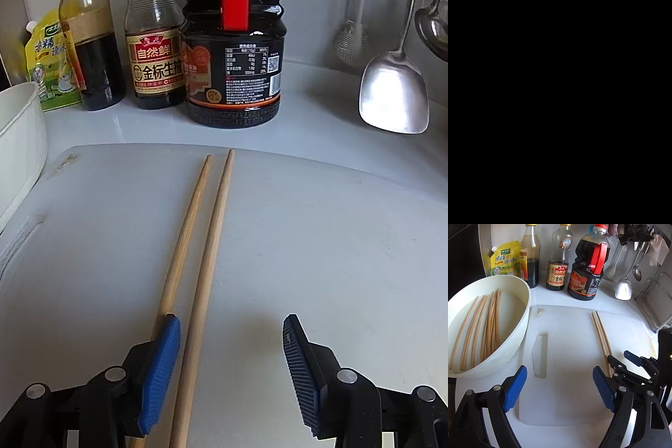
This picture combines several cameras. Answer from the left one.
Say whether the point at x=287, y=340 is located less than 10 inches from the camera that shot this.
Yes.
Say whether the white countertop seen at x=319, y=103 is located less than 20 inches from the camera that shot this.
Yes.
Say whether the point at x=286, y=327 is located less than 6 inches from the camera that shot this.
Yes.
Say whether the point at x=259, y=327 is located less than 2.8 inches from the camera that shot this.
No.
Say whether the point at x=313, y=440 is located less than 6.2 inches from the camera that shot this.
Yes.
